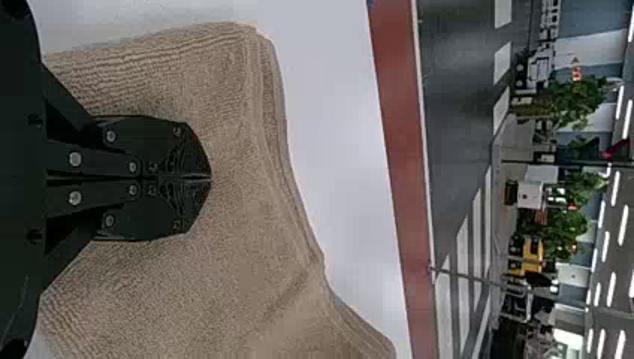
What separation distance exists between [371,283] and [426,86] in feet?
9.38

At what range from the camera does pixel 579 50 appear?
11493mm

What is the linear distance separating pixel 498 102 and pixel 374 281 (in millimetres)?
6862

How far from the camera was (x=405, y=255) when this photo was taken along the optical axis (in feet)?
9.26

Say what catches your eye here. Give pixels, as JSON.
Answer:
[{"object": "cloth", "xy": [232, 277]}]

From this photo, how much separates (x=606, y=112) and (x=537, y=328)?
7486mm

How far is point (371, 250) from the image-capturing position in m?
0.41

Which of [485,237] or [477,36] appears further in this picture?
[485,237]

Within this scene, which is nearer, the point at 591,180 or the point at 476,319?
the point at 476,319

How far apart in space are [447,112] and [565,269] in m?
11.36

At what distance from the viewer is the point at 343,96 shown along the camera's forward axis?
0.34 metres

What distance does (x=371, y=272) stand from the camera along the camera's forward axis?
1.377 feet

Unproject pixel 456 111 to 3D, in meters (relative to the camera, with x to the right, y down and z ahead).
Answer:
(1.641, -0.785, 3.794)

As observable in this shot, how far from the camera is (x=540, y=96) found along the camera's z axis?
766.2 centimetres

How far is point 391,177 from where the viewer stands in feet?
8.12

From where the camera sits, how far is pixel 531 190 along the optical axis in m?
6.72

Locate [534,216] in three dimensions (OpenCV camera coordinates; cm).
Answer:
(606.9, 106.1, 896.7)

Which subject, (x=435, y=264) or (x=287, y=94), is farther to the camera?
(x=435, y=264)
